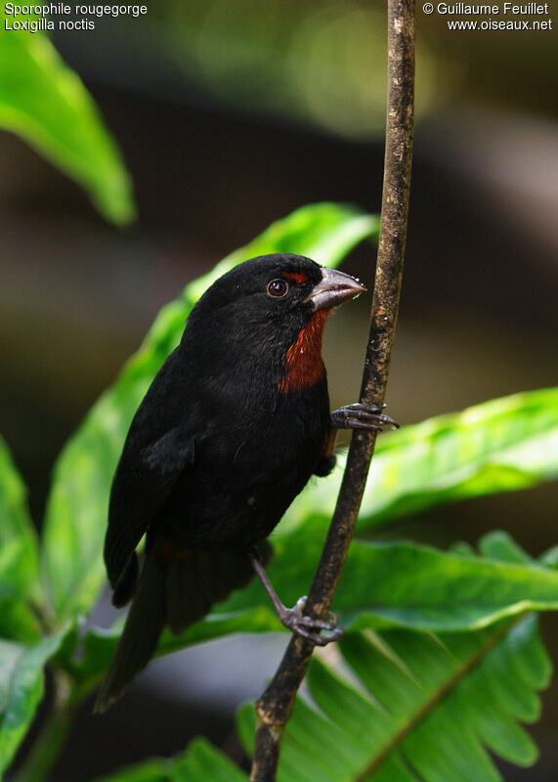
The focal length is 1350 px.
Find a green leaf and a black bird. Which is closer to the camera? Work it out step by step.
Green leaf: pixel (126, 394), depth ≈ 42.9 cm
Black bird: pixel (225, 454), depth ≈ 33.7 cm
Compare the depths: 33.7 < 42.9
Answer: black bird
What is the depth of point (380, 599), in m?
0.382
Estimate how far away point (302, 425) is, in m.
0.337
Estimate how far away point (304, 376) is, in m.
0.342
